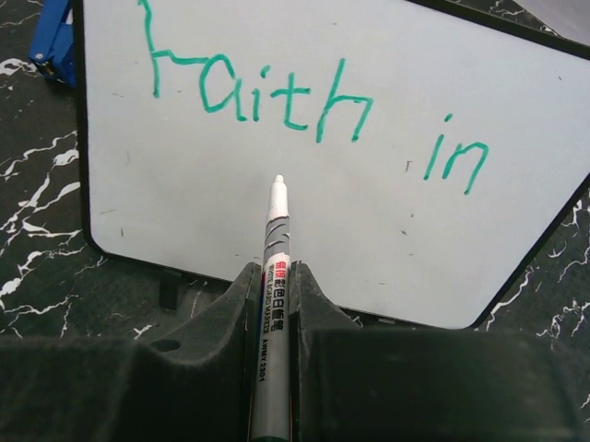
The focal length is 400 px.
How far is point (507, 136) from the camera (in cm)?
21.4
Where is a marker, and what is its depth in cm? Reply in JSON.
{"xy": [271, 423], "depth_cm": 9.8}
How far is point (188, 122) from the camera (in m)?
0.23
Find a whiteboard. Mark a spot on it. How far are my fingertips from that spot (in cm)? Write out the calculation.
Where the fingertips would meet: at (276, 272), depth ≈ 14.9 cm
Whiteboard: at (336, 94), depth ≈ 21.0 cm
Ahead = object depth − fingertip depth = 21.0 − 14.9 = 6.1 cm
Right of the fingertips ≈ 2.8 cm
Down from the fingertips ≈ -8.7 cm
Straight-line distance = √(ahead² + right² + down²) = √(6.1² + 2.8² + (-8.7)²) = 11.0 cm
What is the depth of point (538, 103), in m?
0.20
